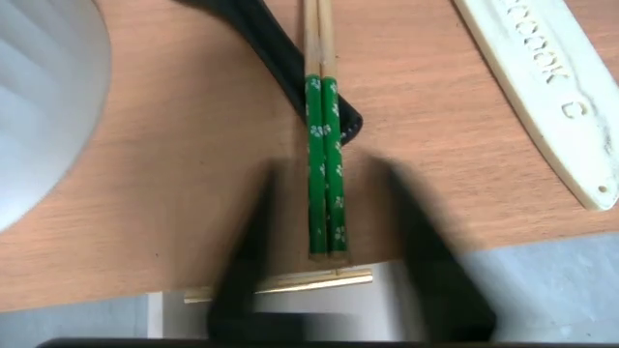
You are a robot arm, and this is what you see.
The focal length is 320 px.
### Tell me the distance from the viewpoint to the spot at column 270, row 28.
around 152 millimetres

### How much distance separates the camera from the spot at column 338, row 113?
around 140 millimetres

### Give me the direct distance from the spot at column 270, row 28 to the spot at column 54, row 159.
around 111 millimetres

### Is the spot at column 74, row 135 or is the spot at column 26, row 79 the farther one from the camera?
the spot at column 74, row 135

### Tell me how far into the scene the spot at column 19, row 48 sits, measured from the camera.
around 107 millimetres

### How far away from the viewer does the spot at column 54, row 159 sit?
around 131 millimetres

### distance from the spot at column 26, row 79 to the spot at column 338, row 113?
around 117 millimetres

